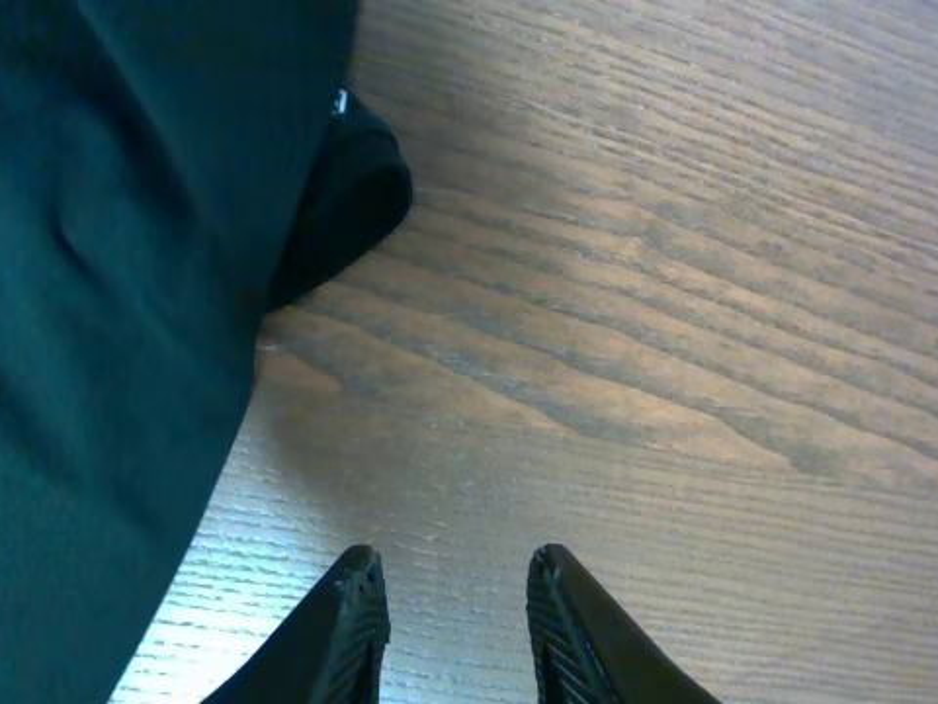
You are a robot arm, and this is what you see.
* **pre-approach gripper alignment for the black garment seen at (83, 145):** Left 9.2 cm, up 5.0 cm.
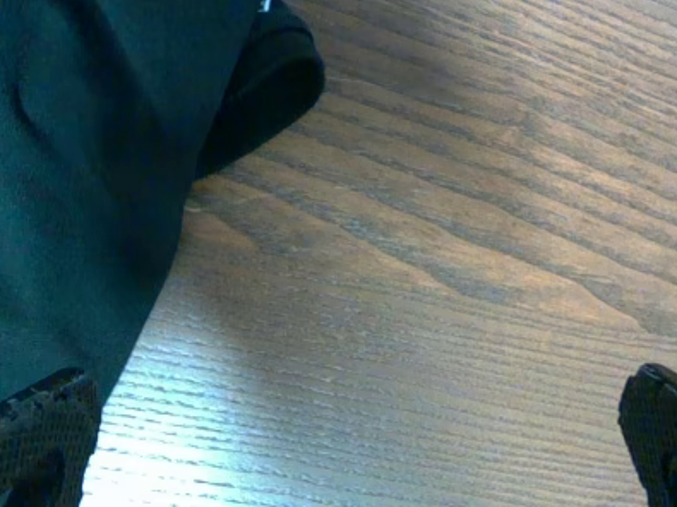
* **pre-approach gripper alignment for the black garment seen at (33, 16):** Left 9.3 cm, up 5.0 cm.
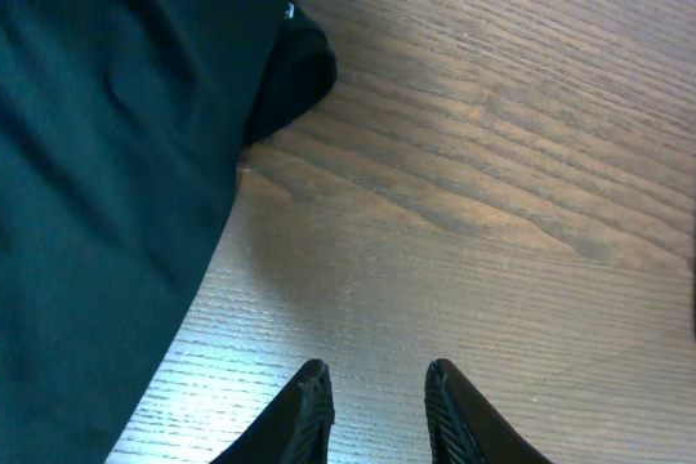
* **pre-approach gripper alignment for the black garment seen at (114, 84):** Left 10.2 cm, up 5.3 cm.
